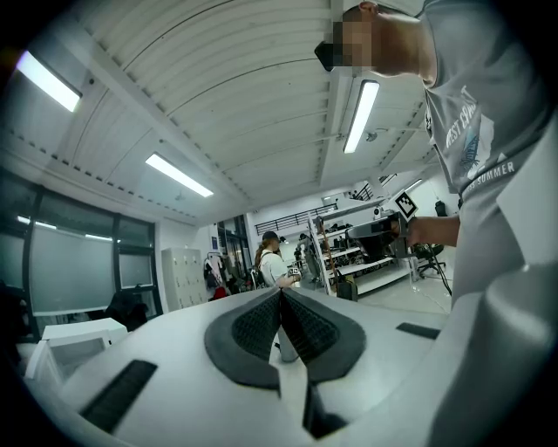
[INFO] farther of the spot at (x=240, y=187) and the spot at (x=244, y=206): the spot at (x=244, y=206)
[INFO] range the spot at (x=269, y=259) to the spot at (x=189, y=176): 1.60 m
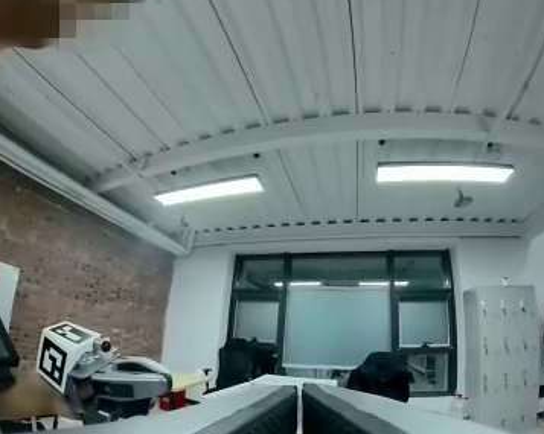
[INFO] farther of the spot at (x=488, y=404) and the spot at (x=468, y=375): the spot at (x=468, y=375)
[INFO] range the spot at (x=235, y=379) to the spot at (x=488, y=404): 3.27 m
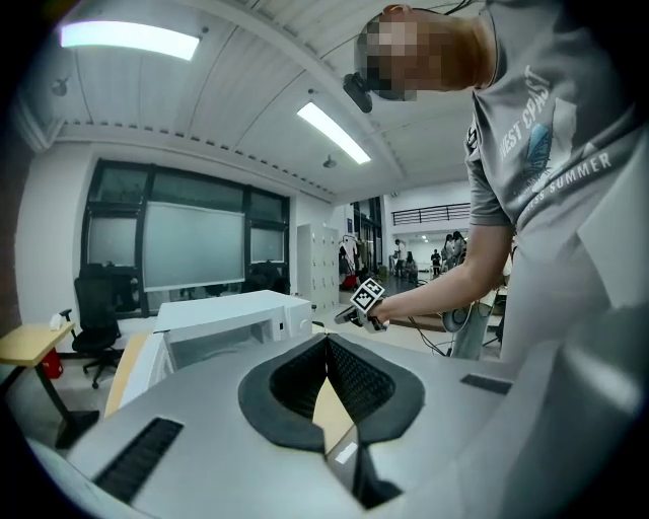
[INFO] farther of the spot at (x=267, y=230) and the spot at (x=366, y=309): the spot at (x=267, y=230)
[INFO] range the spot at (x=267, y=230) to the spot at (x=322, y=287): 1.64 m
